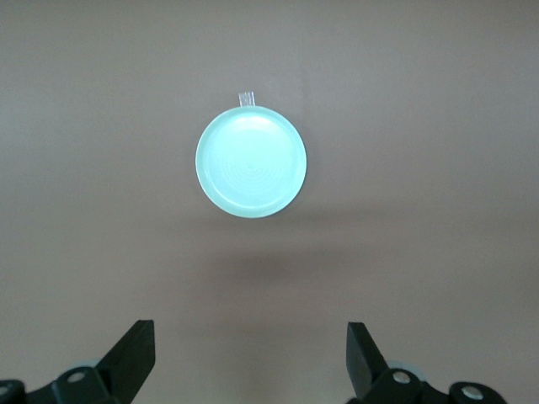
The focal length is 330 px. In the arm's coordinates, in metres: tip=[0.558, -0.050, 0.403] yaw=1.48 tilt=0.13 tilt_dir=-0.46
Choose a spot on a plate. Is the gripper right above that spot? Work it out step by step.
Plate: pixel (251, 157)
Going straight down, the gripper lands at: (277, 193)
Error right in the image ≈ -0.043 m
Error up in the image ≈ 0.060 m
Image right, in the arm's axes = (cos(yaw), sin(yaw)) = (cos(1.48), sin(1.48)) = (0.091, 0.996)
Image up, in the arm's axes = (-sin(yaw), cos(yaw)) = (-0.996, 0.091)
Move = error right * image right + error up * image up = -0.043 * (0.091, 0.996) + 0.060 * (-0.996, 0.091) = (-0.064, -0.037) m
New position = tip + move = (0.558, -0.050) + (-0.064, -0.037) = (0.494, -0.087) m
Distance to move = sqrt((-0.064)^2 + (-0.037)^2) = 0.074 m
Lined up (within 0.02 m)? 0.074 >= 0.02, so no
